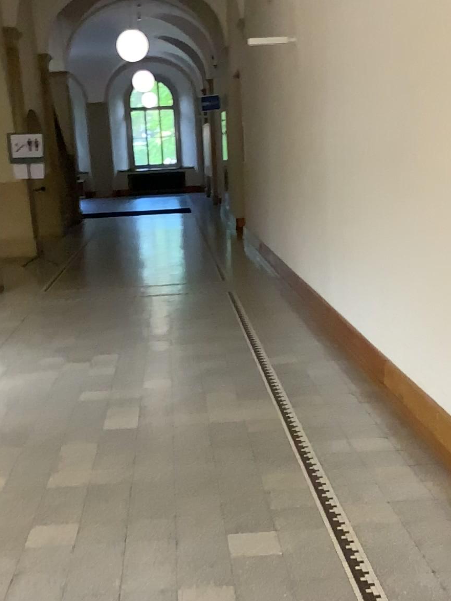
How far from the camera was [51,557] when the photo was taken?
122 inches

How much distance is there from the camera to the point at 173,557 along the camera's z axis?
3.08m

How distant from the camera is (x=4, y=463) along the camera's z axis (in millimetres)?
4110

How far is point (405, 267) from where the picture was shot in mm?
4606

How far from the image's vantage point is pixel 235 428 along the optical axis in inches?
178

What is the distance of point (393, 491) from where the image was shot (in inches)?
142

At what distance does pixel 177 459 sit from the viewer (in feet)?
13.5

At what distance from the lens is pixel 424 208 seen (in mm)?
4216

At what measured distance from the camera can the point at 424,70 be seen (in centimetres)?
417
